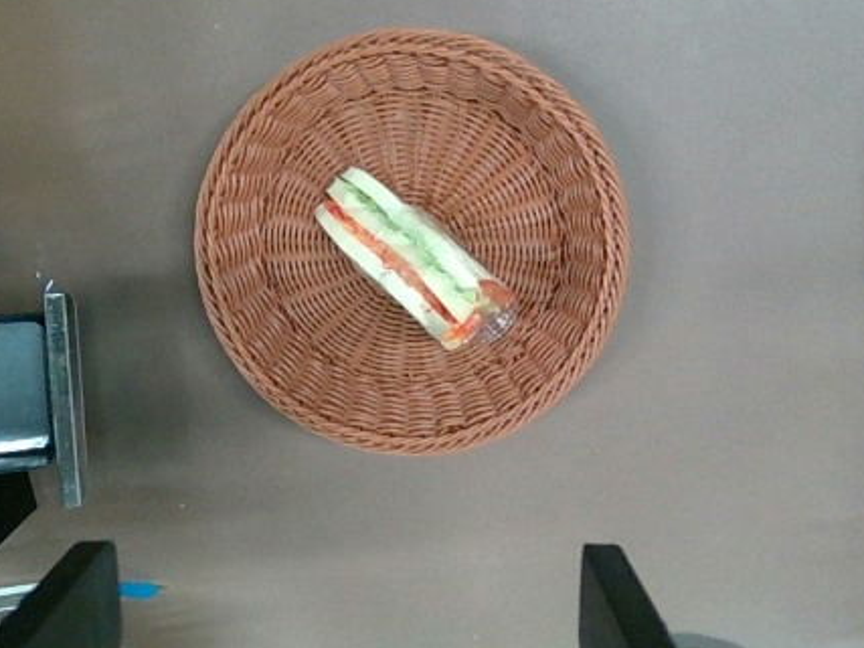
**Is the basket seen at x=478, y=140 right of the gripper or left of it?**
I'm going with right.

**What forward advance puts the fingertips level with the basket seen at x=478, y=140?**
Roughly 0.40 meters ahead of the tips.

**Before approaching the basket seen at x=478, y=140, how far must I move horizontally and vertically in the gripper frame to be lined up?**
Go 0.06 meters right and 0.10 meters up.

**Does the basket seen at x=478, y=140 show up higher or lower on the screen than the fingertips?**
In the 2D image, the basket seen at x=478, y=140 appears higher than the fingertips.

